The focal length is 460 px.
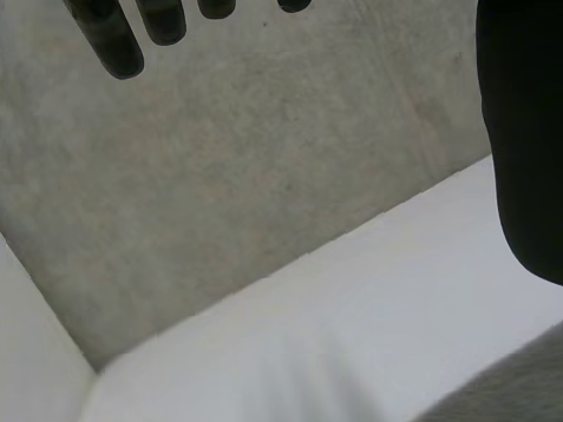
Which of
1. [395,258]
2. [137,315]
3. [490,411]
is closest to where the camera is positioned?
[490,411]

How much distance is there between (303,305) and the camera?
1.797 feet

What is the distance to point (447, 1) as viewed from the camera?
0.638 m

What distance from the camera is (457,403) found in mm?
314

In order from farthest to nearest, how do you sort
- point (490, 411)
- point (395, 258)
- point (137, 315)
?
point (137, 315) → point (395, 258) → point (490, 411)

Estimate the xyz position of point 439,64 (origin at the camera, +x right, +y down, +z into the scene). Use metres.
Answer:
(0.231, -0.215, 0.654)

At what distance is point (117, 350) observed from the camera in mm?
673

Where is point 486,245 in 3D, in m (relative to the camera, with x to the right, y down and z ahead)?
(0.212, 0.036, 0.468)

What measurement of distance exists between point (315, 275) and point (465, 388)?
0.980 ft

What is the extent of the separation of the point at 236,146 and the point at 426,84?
0.953 feet

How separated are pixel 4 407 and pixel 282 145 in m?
0.430

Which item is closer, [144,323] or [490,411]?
[490,411]

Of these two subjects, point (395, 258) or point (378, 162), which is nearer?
point (395, 258)

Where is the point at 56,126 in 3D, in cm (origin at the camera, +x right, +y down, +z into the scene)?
(-28.9, -10.9, 60.6)

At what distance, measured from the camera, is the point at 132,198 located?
0.636 metres

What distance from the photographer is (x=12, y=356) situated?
0.522 m

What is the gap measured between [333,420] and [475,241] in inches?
9.64

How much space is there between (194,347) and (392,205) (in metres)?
0.339

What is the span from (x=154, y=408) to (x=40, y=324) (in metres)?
0.203

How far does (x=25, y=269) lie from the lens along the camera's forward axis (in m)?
0.634

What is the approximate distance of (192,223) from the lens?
2.143 ft

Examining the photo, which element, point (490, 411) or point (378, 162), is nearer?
point (490, 411)

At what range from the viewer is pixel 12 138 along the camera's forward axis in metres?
0.603
